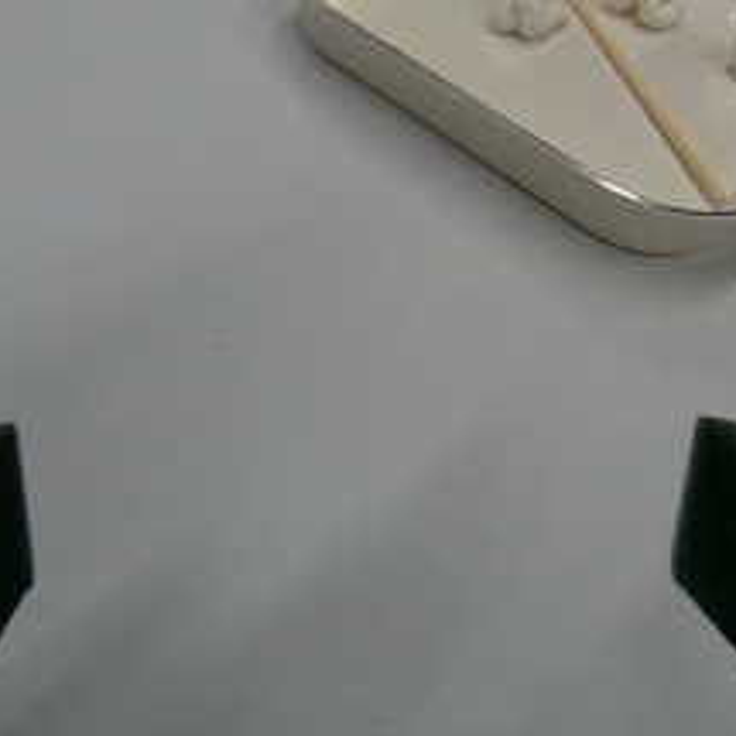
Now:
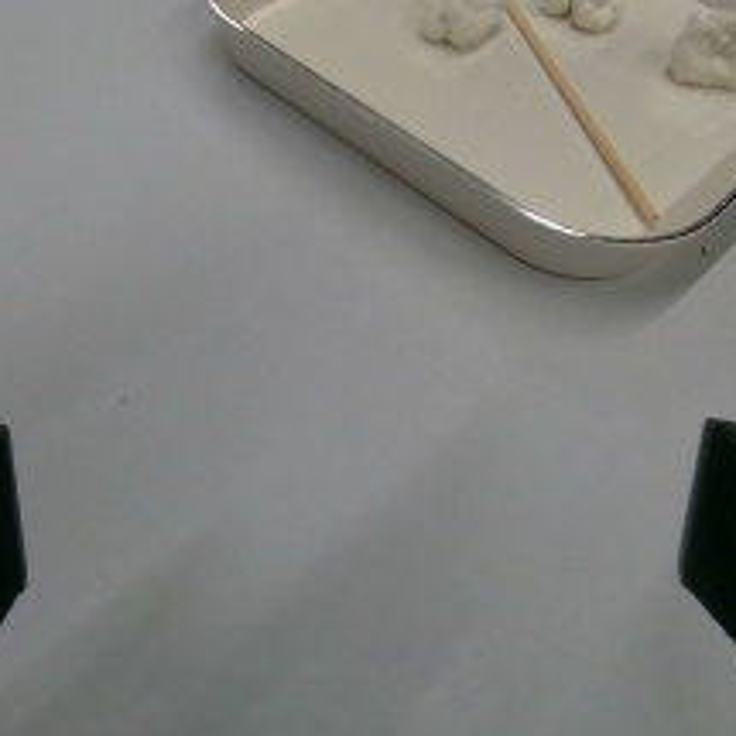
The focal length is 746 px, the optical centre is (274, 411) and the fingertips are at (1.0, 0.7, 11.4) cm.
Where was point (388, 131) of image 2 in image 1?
[470, 107]
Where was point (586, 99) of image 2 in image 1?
[652, 90]
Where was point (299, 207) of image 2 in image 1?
[378, 180]
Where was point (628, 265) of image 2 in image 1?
[698, 242]
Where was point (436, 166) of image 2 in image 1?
[515, 139]
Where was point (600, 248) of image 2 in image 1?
[674, 219]
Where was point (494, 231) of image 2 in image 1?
[567, 205]
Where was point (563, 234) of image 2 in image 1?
[637, 203]
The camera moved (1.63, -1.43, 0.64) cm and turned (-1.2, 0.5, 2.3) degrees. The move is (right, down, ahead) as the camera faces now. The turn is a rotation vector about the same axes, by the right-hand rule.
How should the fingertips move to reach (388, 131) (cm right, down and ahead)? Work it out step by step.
In image 1: (470, 107)
Lens distortion: small
Without the rotation = (470, 107) rotated by (1.2, -0.5, -2.3) degrees = (452, 82)
Disparity in x = 452 − 388 = 64 px
Pixels from centre = 452 − 274 = 178 px
Depth = (focal length × move right − pixels from centre × move ahead) / disparity = (746 × 1.63 − 178 × 0.64) / 64 = (1215.98 − 113.92) / 64 = 1102.06 / 64 = 17.2 cm
Right of the camera = (x − centre x) × depth / focal length = (388 − 274) × 17.2 / 746 = 2.6 cm
Down from the camera = (y − centre y) × depth / focal length = (131 − 411) × 17.2 / 746 = -6.5 cm
Offset = (right, down, depth) − fingertips = (2.6, -6.5, 17.2) − (1.0, 0.7, 11.4) = (1.6, -7.2, 5.8) cm
Between the fingers? no
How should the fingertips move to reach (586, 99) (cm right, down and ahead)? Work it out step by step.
In image 1: (652, 90)
Lens distortion: small
Without the rotation = (652, 90) rotated by (1.2, -0.5, -2.3) degrees = (634, 58)
Disparity in x = 634 − 586 = 48 px
Pixels from centre = 634 − 274 = 360 px
Depth = (focal length × move right − pixels from centre × move ahead) / disparity = (746 × 1.63 − 360 × 0.64) / 48 = (1215.98 − 230.4) / 48 = 985.58 / 48 = 20.5 cm
Right of the camera = (x − centre x) × depth / focal length = (586 − 274) × 20.5 / 746 = 8.6 cm
Down from the camera = (y − centre y) × depth / focal length = (99 − 411) × 20.5 / 746 = -8.6 cm
Offset = (right, down, depth) − fingertips = (8.6, -8.6, 20.5) − (1.0, 0.7, 11.4) = (7.6, -9.3, 9.1) cm
Between the fingers? no
